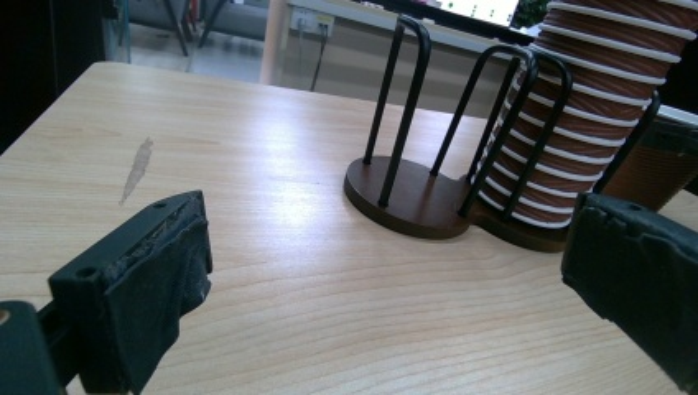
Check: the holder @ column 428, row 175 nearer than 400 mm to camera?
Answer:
Yes.
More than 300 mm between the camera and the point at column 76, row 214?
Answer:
No.
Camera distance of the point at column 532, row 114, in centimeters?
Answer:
The depth is 25.3 cm.
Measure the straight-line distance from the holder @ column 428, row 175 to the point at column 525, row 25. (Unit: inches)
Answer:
I get 85.6 in.
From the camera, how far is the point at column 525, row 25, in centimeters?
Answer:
Around 202.8 cm.
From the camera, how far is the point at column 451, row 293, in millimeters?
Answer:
212 mm, roughly.
